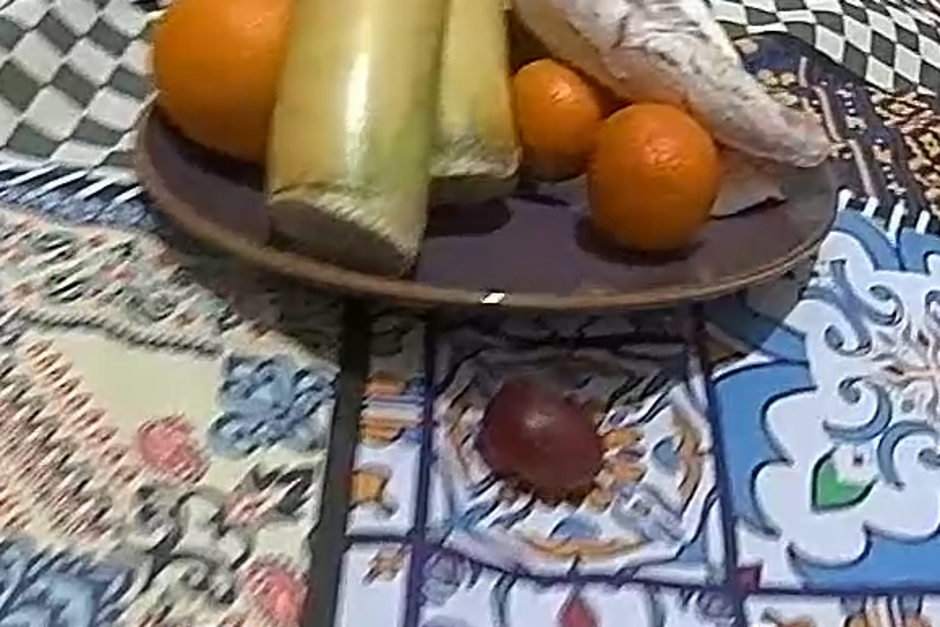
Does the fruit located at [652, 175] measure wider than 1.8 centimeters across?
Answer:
yes
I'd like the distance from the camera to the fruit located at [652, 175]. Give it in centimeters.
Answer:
23.2 centimeters
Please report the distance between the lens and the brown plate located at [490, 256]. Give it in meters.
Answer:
0.242 meters
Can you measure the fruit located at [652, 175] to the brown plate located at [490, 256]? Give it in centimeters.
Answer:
4.4 centimeters
